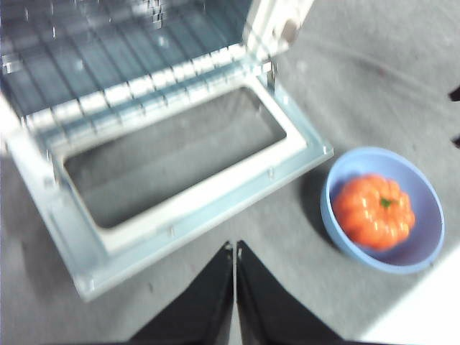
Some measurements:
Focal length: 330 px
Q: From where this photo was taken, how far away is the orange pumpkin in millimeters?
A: The distance between the lens and the orange pumpkin is 336 mm.
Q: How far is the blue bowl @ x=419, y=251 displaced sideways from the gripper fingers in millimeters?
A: Lining my fingers up with the blue bowl takes a sideways move of 193 mm right.
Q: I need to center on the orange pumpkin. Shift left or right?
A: Relative to my fingers, the orange pumpkin is on my right.
